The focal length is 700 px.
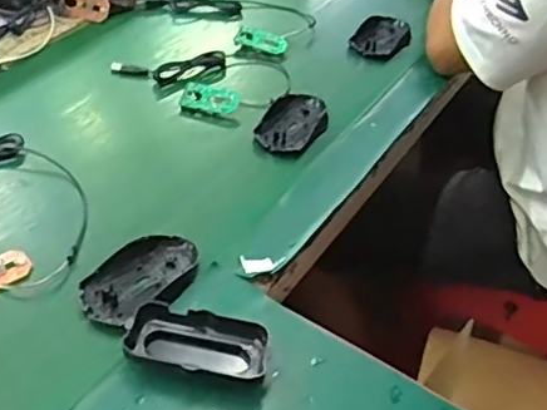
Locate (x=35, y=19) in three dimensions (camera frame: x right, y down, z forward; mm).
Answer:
(-327, -256, 945)

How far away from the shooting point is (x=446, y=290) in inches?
45.43

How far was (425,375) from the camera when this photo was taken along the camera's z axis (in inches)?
37.72

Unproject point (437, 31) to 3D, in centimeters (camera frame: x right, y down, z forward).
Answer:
(20.4, -21.7, 86.6)

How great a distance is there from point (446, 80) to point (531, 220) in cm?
21.2

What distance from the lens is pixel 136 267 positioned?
2.089 ft

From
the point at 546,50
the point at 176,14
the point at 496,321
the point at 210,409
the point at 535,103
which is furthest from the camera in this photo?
the point at 496,321

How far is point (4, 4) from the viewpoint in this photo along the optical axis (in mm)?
946

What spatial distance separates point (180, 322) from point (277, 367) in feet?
0.283

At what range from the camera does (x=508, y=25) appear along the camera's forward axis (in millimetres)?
785

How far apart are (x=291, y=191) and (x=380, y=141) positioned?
123mm

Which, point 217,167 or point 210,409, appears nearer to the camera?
point 210,409

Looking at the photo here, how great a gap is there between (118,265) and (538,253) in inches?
22.09

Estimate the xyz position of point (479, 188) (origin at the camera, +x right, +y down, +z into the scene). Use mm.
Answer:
(275, -23, 941)

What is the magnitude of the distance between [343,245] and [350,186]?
386 mm

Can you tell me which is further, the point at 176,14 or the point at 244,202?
the point at 176,14

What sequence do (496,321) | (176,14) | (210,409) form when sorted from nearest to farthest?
(210,409), (176,14), (496,321)

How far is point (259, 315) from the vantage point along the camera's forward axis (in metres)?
0.600

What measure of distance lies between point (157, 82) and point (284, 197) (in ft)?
0.751

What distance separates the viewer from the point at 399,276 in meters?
1.163

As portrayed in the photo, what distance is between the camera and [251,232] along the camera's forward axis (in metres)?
0.768

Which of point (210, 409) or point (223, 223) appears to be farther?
point (223, 223)

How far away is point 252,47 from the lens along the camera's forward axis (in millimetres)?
942
